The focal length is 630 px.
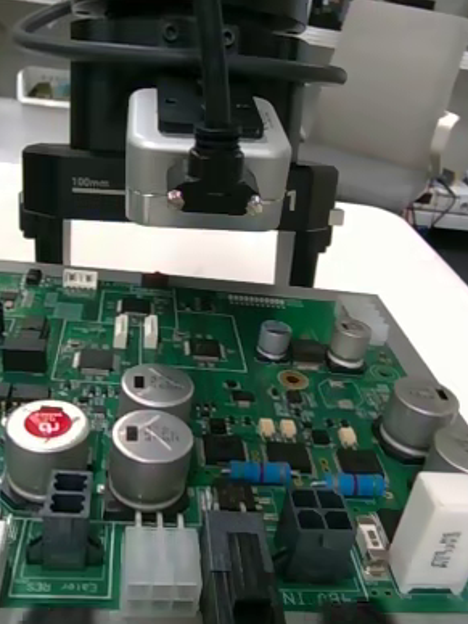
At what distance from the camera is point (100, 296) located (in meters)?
0.221

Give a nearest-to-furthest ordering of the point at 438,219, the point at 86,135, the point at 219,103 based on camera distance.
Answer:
the point at 219,103 → the point at 86,135 → the point at 438,219

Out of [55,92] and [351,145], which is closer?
[351,145]

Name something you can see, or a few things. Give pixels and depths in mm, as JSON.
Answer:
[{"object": "green circuit board", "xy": [325, 390], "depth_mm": 190}, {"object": "white header", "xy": [160, 568], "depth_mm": 112}, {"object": "square black header", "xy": [319, 534], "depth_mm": 119}]

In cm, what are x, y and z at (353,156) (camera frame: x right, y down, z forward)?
(41.6, -54.2, 223.7)

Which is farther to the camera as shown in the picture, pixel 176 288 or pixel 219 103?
pixel 176 288

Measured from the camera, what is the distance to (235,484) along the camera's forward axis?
0.464 ft

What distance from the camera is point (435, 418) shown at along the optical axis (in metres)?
0.161

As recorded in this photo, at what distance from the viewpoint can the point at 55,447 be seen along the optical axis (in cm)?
12.7

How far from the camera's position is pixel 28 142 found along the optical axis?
2.590 meters

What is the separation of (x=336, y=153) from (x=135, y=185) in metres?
2.176

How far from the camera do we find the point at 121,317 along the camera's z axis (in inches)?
8.22

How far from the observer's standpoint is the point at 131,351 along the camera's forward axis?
0.637ft

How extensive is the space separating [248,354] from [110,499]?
81 millimetres

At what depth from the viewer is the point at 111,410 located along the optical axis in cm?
16.7

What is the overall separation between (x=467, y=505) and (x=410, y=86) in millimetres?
2304

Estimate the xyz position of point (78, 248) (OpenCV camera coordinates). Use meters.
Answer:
(-0.149, -0.060, 0.602)

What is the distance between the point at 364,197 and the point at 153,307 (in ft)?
6.415
